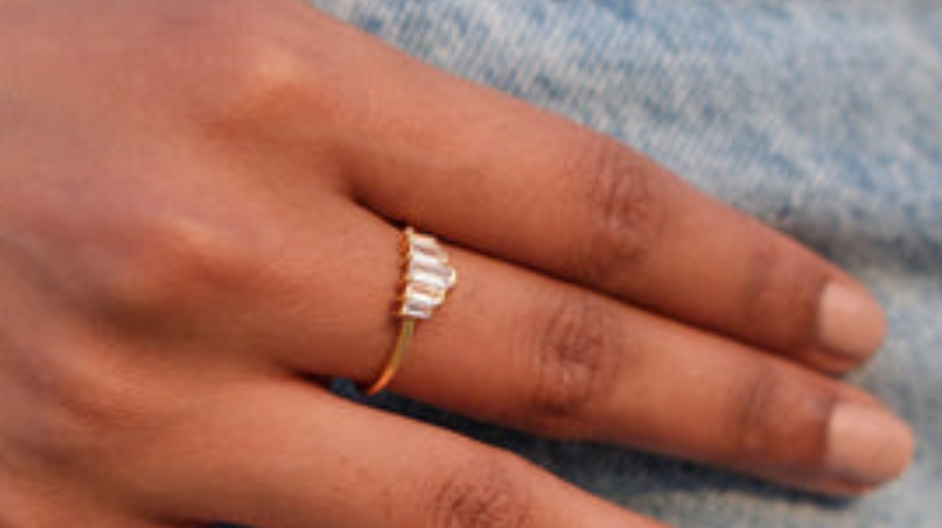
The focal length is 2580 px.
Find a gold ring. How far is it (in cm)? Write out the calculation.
Pixel: (414, 298)
Edge pixels: (379, 393), (432, 239)
Apparent span = sqrt((432 - 379)^2 + (393 - 239)^2) = 163 px
True span ≈ 2.0 cm
Depth = focal length * true span / apparent span = 2580 * 2.0 / 163 = 31.7 cm
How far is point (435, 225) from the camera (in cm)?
31.4
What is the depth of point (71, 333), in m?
0.302
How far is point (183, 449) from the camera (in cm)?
30.6
